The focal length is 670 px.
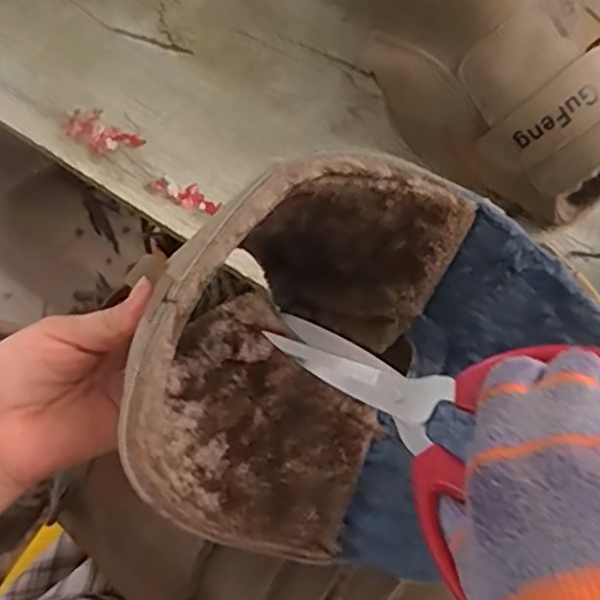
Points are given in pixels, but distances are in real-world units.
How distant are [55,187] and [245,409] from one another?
884 mm

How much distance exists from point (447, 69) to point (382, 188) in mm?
179

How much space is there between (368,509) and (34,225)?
97.8 centimetres

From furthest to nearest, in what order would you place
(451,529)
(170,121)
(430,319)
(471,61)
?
1. (170,121)
2. (471,61)
3. (430,319)
4. (451,529)

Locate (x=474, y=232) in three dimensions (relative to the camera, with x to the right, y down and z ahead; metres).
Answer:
(0.078, -0.030, 0.288)

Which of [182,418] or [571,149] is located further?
[571,149]

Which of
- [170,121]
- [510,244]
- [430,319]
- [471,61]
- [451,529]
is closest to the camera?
[451,529]

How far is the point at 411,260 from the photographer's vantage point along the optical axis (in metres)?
0.298

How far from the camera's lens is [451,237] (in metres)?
0.285

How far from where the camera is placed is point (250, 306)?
1.099 ft

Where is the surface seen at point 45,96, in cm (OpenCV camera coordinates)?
(-21.6, -17.5, 57.7)

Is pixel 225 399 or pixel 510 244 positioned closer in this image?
pixel 510 244

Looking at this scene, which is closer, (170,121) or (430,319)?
(430,319)

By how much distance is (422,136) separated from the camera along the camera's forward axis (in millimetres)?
462

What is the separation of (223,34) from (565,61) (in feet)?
1.050

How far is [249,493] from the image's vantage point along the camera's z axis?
29.0cm

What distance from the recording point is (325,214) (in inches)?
12.43

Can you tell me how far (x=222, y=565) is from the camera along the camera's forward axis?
345 millimetres

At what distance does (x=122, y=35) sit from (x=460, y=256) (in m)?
0.444

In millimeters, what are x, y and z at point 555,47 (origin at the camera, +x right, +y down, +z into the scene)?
(161, -159, 404)

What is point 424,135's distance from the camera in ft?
1.512

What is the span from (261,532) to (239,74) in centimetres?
41.9

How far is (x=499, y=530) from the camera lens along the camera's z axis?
0.622 ft
